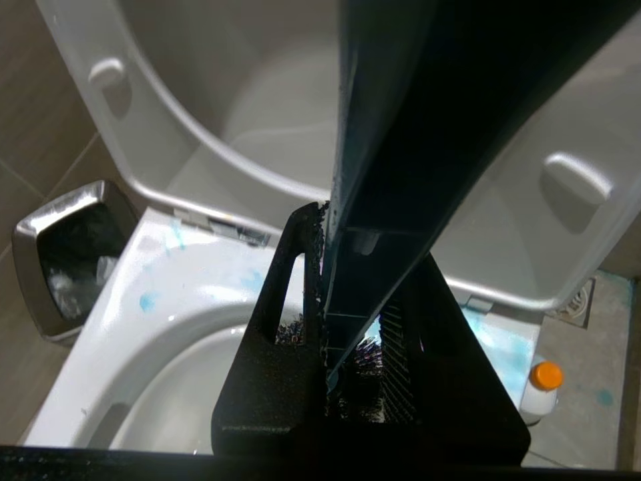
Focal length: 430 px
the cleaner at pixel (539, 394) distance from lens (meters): 0.537
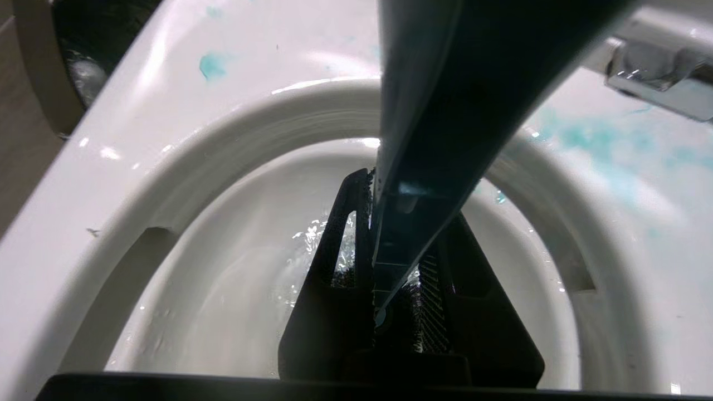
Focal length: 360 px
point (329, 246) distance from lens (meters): 0.094
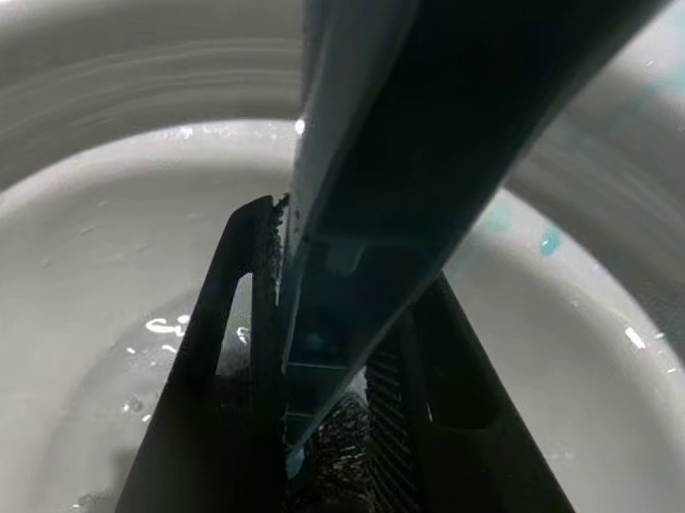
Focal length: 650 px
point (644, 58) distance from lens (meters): 0.155
